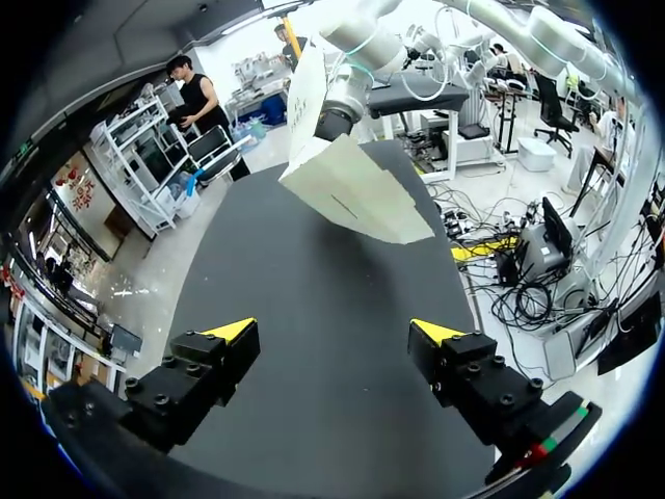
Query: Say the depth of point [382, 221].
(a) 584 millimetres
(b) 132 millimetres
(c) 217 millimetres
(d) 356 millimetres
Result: c
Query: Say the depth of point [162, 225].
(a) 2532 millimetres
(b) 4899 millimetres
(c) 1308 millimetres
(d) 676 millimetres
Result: a
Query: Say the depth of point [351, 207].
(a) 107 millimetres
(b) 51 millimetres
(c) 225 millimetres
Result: c
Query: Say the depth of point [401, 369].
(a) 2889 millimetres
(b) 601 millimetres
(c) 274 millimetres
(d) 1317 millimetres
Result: c
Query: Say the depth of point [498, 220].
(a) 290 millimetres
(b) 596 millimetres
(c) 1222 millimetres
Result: c
